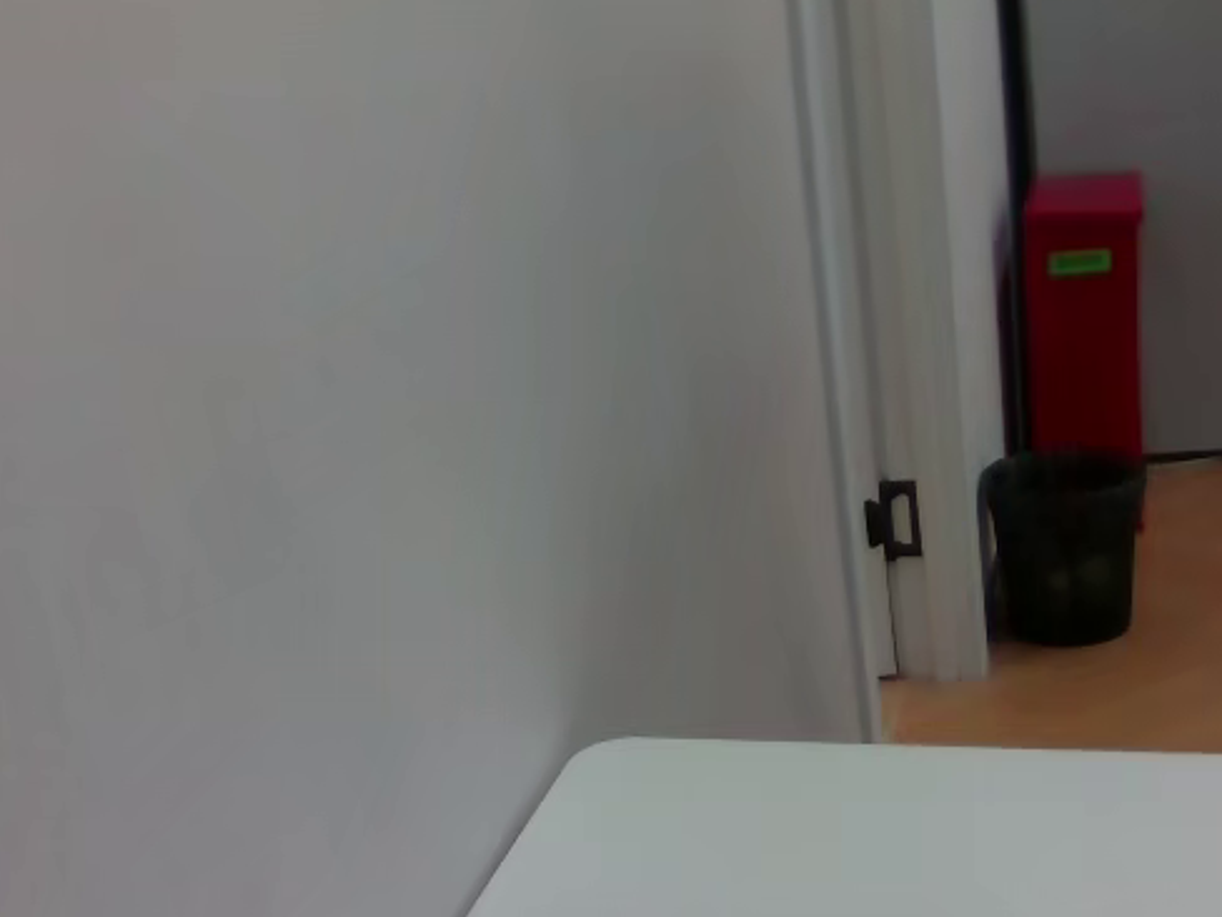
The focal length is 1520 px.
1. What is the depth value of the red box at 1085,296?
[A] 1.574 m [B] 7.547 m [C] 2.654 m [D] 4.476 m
C
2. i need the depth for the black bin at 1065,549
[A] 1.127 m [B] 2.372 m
B
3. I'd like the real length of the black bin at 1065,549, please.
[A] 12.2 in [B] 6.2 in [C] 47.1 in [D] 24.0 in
A
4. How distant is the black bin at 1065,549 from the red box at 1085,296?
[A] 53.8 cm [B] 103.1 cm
A
